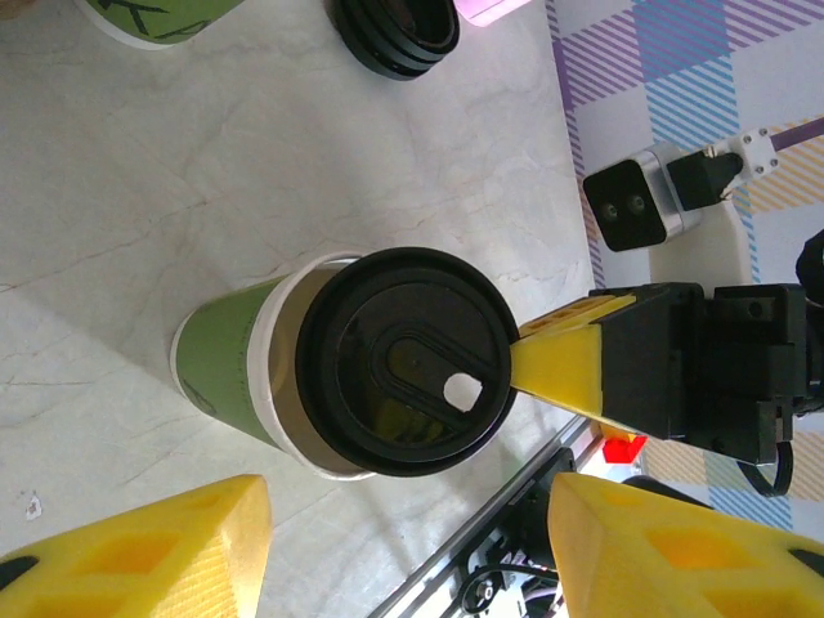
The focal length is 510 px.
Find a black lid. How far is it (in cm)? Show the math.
Position in the image: (407, 318)
Opposite edges: (406, 249), (406, 475)
Size in the image = 475 − 249 = 226 px
Physical size ≈ 8.2 cm
Depth = focal length × physical size ÷ size in the image = 510 × 8.2 ÷ 226 = 18.5 cm
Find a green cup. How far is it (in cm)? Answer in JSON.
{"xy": [147, 25], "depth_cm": 22.8}
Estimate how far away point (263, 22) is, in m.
0.304
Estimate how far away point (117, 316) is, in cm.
23.6
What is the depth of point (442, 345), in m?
0.188
